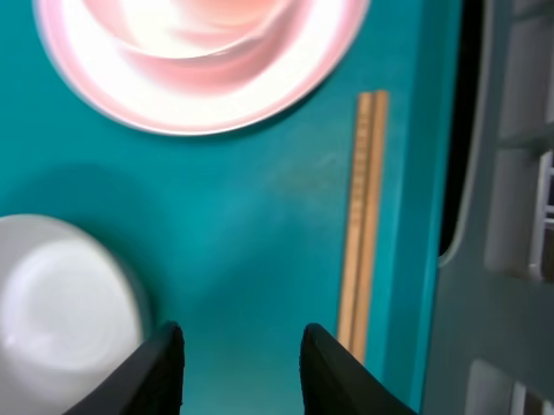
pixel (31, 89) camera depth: 219 mm
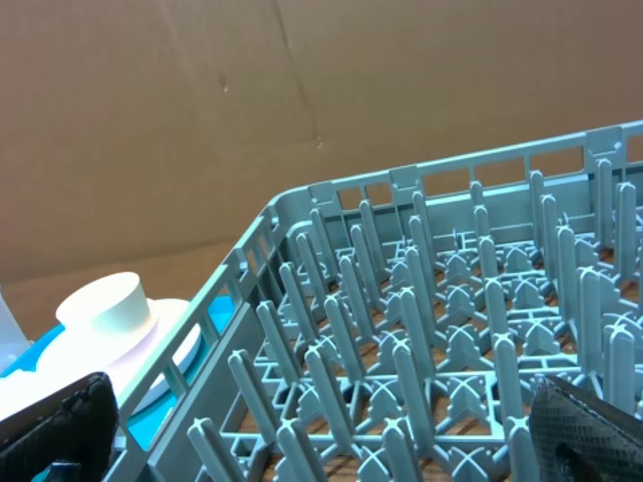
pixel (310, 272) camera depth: 430 mm
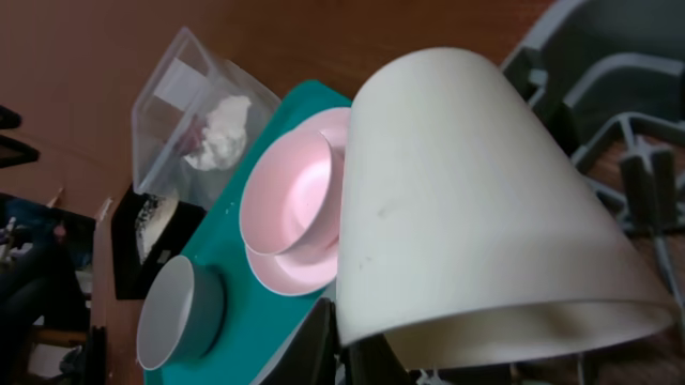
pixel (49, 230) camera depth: 3245 mm
